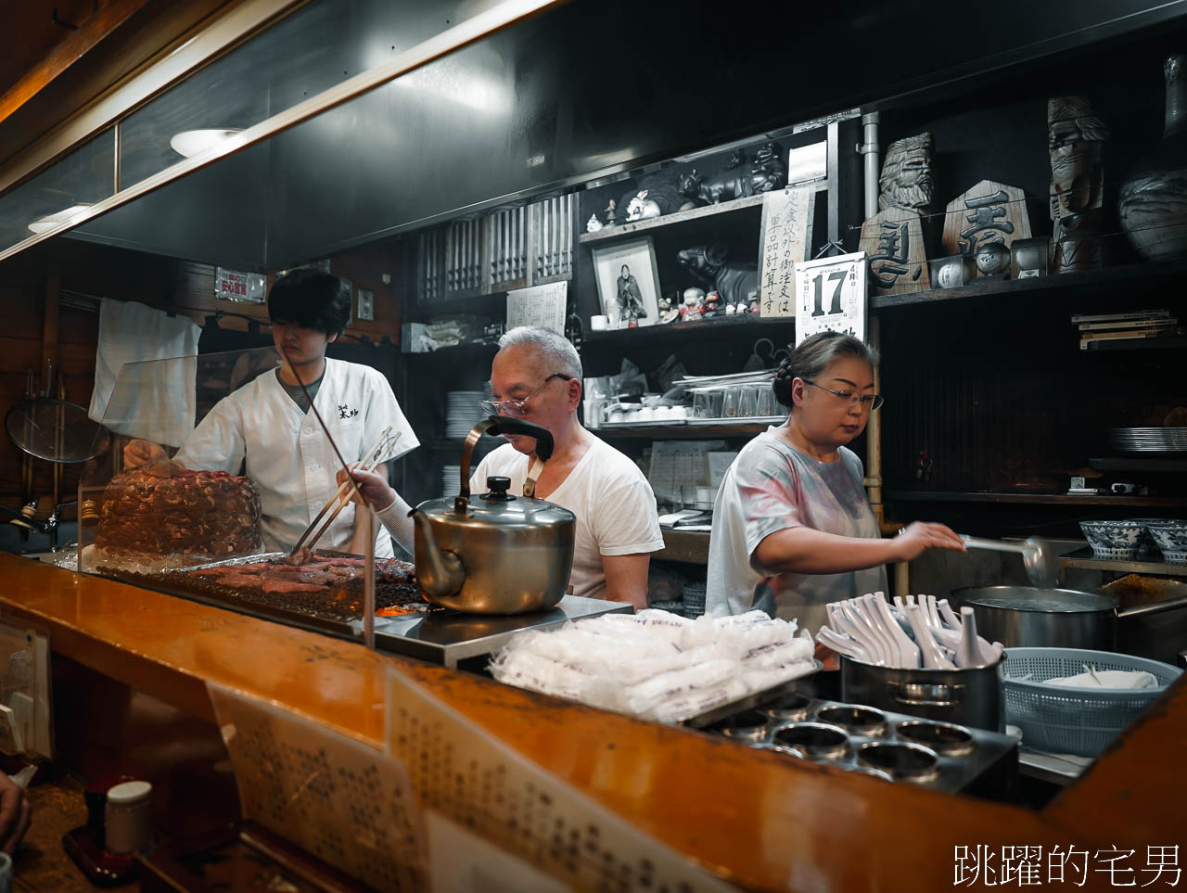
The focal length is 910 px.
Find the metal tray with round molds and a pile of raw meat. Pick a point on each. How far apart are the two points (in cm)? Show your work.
Metal tray with round molds: pixel (878, 744), depth ≈ 108.9 cm
Pile of raw meat: pixel (308, 584), depth ≈ 169.3 cm
Difference across the image ≈ 87.5 cm
Depth difference = 169.3 - 108.9 = 60.4 cm
Total distance = √(difference across the image² + depth difference²) = √(87.5² + 60.4²) = 106.3 cm
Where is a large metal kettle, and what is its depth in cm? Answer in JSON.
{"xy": [496, 538], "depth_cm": 144.5}
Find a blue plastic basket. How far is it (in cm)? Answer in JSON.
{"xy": [1075, 706], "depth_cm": 131.2}
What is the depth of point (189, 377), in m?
2.010
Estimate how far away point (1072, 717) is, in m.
1.315
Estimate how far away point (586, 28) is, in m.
2.104
